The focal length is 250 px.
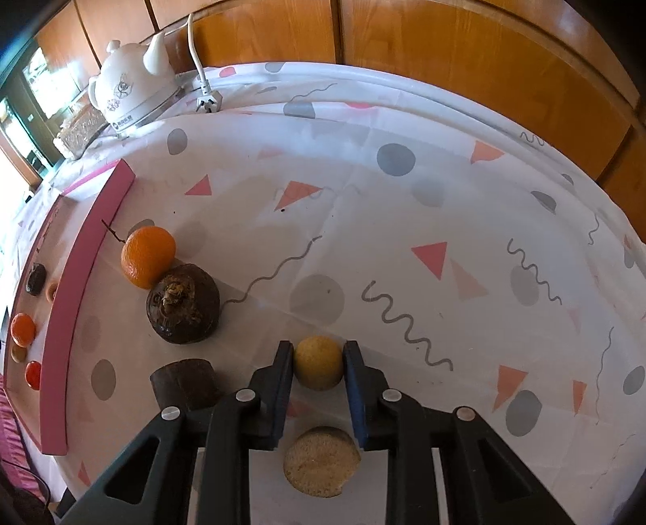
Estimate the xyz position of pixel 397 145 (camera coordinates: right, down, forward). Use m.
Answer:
(0.064, -0.109, 0.171)

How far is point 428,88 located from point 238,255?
272 mm

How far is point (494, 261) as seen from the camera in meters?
0.140

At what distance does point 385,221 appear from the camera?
157 millimetres

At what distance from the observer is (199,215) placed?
169mm

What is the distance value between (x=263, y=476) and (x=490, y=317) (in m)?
0.159

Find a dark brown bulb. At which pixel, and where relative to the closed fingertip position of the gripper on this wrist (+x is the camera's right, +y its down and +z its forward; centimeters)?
[184,309], offset (-7.0, -2.2, -1.3)

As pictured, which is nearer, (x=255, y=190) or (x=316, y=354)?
(x=316, y=354)

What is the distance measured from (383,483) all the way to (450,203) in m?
0.186

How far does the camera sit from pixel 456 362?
11.7 cm

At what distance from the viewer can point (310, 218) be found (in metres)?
0.161

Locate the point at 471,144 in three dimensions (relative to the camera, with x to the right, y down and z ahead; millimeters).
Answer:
(119, -106, 143)

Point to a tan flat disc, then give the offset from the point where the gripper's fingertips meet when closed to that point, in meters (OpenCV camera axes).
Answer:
[320, 460], offset (0.000, 0.039, -0.045)

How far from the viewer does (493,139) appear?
17.5 centimetres

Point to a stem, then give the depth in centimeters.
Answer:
[113,232], 17.2 centimeters

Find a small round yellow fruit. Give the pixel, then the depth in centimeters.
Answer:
(318, 365), 10.7 centimeters

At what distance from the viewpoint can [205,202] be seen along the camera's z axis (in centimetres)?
17.4

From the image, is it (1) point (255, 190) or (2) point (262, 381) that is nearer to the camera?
(2) point (262, 381)

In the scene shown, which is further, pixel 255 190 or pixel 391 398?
pixel 255 190

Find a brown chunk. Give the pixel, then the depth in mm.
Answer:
(184, 382), 94 mm

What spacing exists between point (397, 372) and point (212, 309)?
104 mm

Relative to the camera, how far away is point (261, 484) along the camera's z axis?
9.6 centimetres
